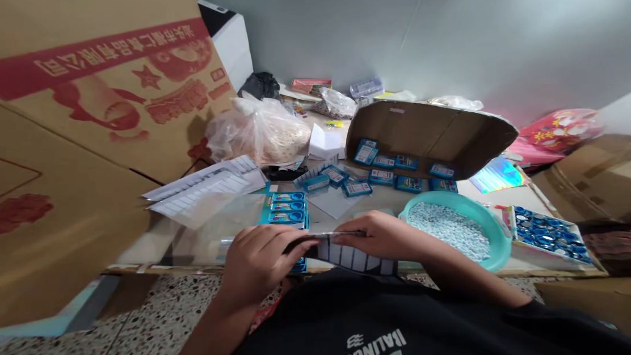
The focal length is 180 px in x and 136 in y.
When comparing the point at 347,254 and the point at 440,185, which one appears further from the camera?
the point at 440,185

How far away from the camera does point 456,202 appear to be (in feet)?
1.909

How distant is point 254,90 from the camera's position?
911 mm

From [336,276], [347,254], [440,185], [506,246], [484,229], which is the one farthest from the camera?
[440,185]

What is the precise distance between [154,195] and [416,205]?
0.833 m

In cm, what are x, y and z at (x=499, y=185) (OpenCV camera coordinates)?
(84.9, 4.7, 71.9)

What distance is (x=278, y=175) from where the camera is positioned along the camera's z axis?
0.696 meters

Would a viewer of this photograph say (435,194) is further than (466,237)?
Yes

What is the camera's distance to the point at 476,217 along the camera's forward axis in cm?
54.4

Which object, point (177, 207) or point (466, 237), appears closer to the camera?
point (466, 237)

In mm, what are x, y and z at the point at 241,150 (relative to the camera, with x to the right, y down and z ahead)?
(-276, -136, 726)

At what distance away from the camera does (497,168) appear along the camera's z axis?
2.466 ft

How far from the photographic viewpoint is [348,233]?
0.813 feet

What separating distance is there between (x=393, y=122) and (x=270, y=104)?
513 mm

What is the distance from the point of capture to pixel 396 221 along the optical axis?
22.1 centimetres

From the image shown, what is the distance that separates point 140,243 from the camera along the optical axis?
0.651 metres

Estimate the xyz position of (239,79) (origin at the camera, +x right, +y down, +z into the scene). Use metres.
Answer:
(-0.354, -0.614, 0.912)

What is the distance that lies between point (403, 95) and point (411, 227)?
3.728 feet

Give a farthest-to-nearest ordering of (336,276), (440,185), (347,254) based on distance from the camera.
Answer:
(440,185), (336,276), (347,254)

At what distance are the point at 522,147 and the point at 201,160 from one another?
1906 millimetres

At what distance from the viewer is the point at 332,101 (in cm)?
91.5

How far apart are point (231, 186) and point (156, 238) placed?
304mm

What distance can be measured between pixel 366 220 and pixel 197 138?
709 millimetres
